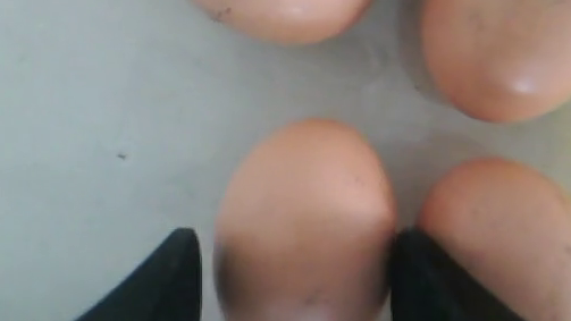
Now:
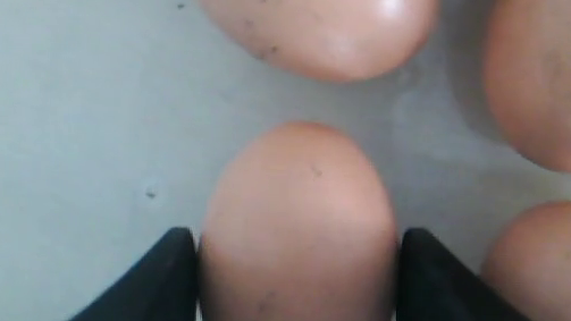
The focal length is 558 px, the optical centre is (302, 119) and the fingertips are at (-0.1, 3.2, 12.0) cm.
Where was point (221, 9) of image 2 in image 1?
out of view
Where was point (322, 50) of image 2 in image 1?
[273, 11]
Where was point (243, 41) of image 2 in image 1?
[201, 4]
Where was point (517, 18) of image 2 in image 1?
out of view
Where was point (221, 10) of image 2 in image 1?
out of view
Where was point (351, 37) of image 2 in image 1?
[299, 0]
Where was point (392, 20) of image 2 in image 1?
out of view
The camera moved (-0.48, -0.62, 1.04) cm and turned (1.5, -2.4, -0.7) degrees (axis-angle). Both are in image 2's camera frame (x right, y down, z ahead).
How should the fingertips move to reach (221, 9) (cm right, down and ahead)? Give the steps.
Match in image 1: out of view, so can't triangulate
Depth ≈ 10.4 cm
Right of the camera = (x - centre x) · depth / focal length = (221 - 302) · 10.4 / 558 = -1.5 cm
Down from the camera = (y - centre y) · depth / focal length = (9 - 119) · 10.4 / 558 = -2.1 cm
From the fingertips = (right, down, depth) - fingertips = (-1.5, -2.1, 10.4) - (-0.1, 3.2, 12.0) = (-1.4, -5.3, -1.6) cm
If I closed now, would that point be between the fingertips? no
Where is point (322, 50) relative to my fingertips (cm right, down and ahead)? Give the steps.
Match in image 1: (273, 11)
Lens distortion: small
With the camera's turn undone = (273, 11) rotated by (-1.5, 2.4, 0.7) degrees = (298, 26)
Shift in x = 298 - 322 = -24 px
Pixels from centre = 298 - 302 = -4 px
Depth = (focal length · move right - pixels from centre · move ahead) / shift = (558 · (-0.48) - (-4) · 1.04) / (-24) = (-267.84 - (-4.16)) / (-24) = -263.68 / (-24) = 11.0 cm
Right of the camera = (x - centre x) · depth / focal length = (322 - 302) · 11.0 / 558 = 0.4 cm
Down from the camera = (y - centre y) · depth / focal length = (50 - 119) · 11.0 / 558 = -1.4 cm
From the fingertips = (right, down, depth) - fingertips = (0.4, -1.4, 11.0) - (-0.1, 3.2, 12.0) = (0.5, -4.6, -1.0) cm
If I closed now, would that point be between the fingertips? no
